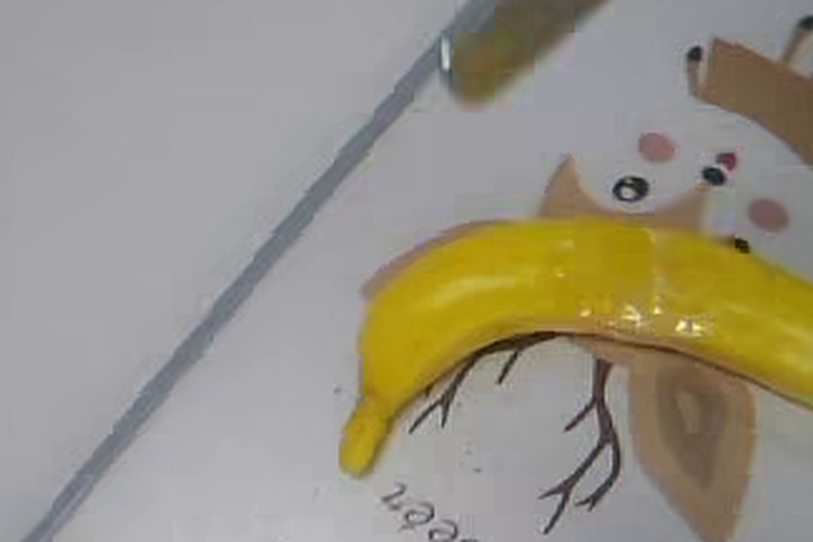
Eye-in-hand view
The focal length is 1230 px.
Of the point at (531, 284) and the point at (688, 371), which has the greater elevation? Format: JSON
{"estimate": "point at (531, 284)"}

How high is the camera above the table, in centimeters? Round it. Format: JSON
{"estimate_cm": 39}

